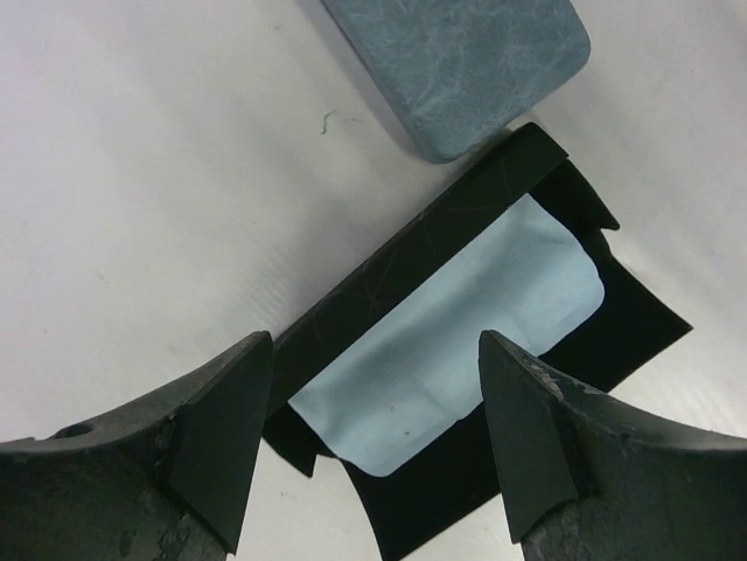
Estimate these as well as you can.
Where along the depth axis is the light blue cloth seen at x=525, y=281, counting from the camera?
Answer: 19.2 centimetres
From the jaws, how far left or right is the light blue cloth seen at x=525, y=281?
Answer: right 6.4 centimetres
